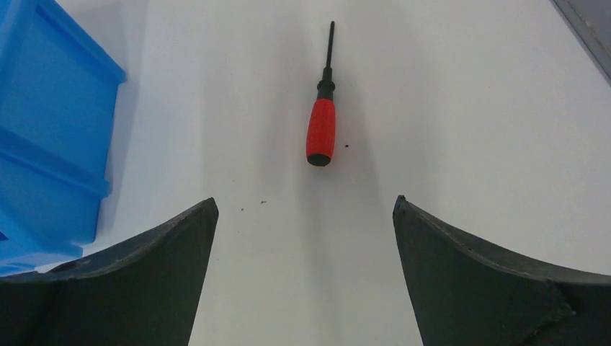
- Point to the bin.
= (50, 137)
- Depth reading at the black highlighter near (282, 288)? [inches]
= not in the image
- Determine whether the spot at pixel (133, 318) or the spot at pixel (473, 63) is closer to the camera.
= spot at pixel (133, 318)
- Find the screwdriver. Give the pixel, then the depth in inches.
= (321, 129), 9.7 inches
